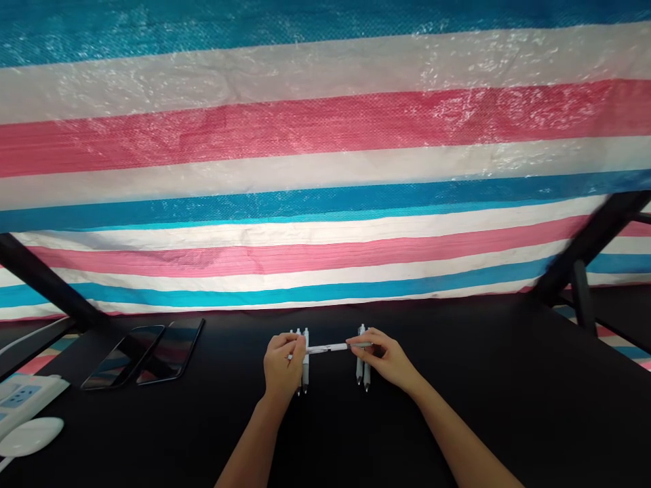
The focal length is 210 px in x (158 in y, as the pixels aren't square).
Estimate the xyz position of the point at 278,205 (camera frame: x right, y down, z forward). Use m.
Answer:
(-0.069, -0.074, 0.312)

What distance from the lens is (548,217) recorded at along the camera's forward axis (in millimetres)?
404

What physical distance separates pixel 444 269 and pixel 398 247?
0.456ft

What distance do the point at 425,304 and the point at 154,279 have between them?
0.637 m

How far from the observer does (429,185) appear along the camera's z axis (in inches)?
12.25

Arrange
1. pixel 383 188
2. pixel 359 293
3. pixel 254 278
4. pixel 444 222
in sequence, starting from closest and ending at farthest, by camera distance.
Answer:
pixel 383 188, pixel 444 222, pixel 254 278, pixel 359 293

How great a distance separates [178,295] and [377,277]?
43.3cm

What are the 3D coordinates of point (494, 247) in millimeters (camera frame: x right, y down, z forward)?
(336, 10, 433)

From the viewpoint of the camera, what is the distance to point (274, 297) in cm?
45.8

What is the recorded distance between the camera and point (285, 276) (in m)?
0.408

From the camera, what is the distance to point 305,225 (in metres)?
0.351

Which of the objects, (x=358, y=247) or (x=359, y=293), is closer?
(x=358, y=247)

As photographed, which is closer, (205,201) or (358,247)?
(205,201)

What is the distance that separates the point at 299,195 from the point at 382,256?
21.1 centimetres

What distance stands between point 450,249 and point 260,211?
36.1 centimetres

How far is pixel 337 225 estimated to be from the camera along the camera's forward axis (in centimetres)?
34.5

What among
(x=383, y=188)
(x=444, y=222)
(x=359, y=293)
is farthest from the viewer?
(x=359, y=293)

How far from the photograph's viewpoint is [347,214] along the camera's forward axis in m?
0.331

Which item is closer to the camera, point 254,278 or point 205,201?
point 205,201

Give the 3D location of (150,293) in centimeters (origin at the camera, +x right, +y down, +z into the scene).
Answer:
(-39.2, 14.6, 46.9)

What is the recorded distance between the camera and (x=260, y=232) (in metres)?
0.362

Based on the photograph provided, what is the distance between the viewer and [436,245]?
0.403m

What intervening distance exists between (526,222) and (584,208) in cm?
13.5
